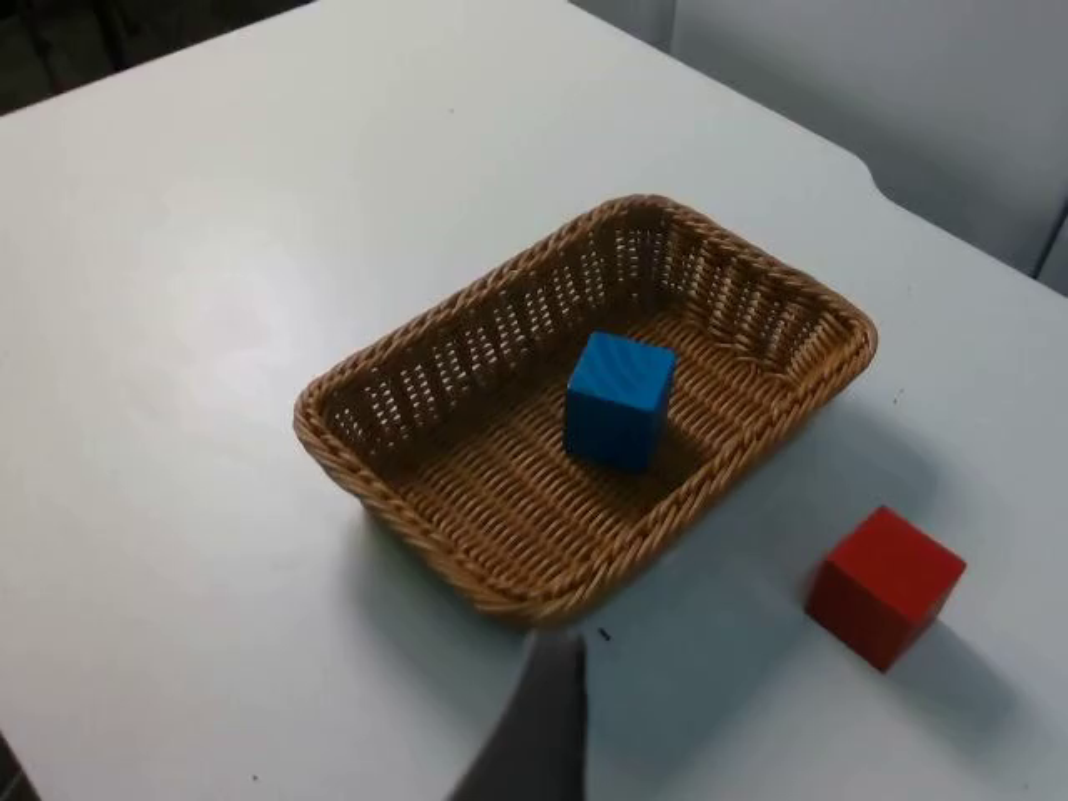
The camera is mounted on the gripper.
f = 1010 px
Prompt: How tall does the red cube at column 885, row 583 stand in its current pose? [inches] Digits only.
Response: 2.0

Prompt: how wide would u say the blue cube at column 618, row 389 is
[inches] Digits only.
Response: 2.1

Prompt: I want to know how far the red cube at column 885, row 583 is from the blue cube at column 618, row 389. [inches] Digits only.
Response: 6.4

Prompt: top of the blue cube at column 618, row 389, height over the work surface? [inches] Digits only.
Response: 2.5

